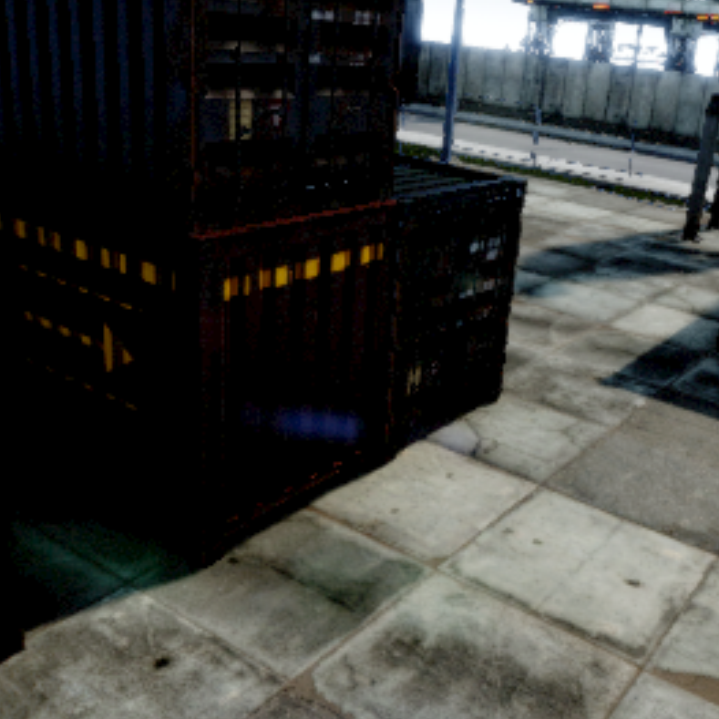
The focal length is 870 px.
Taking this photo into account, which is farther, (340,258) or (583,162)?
(583,162)

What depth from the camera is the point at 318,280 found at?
820 cm

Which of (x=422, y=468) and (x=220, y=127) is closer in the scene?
(x=220, y=127)

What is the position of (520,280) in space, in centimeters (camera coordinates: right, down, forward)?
(331, -161, 1736)

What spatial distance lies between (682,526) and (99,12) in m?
7.31

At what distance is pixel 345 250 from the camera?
27.5ft

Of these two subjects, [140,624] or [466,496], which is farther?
[466,496]

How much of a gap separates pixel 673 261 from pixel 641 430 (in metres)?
9.92

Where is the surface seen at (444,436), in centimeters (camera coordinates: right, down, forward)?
(108, 93, 1071)

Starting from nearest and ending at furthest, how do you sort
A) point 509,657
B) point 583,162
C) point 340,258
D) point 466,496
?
point 509,657
point 340,258
point 466,496
point 583,162

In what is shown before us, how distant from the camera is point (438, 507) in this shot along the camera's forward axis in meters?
9.17

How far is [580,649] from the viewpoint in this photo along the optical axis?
7.16 meters

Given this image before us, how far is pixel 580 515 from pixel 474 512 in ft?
3.78

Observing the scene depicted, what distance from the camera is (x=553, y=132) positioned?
138 feet

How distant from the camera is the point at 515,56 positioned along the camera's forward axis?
148 ft

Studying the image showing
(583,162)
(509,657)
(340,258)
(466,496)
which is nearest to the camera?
(509,657)

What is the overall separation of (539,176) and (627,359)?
1759 centimetres

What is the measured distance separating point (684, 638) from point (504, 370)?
5.98 metres

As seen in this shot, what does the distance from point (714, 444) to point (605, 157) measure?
93.8 ft

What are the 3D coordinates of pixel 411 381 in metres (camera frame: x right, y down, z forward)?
(0.64, 0.24, 10.01)

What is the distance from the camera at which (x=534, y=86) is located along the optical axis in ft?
148

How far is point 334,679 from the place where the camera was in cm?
679

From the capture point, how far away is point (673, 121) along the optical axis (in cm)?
4075
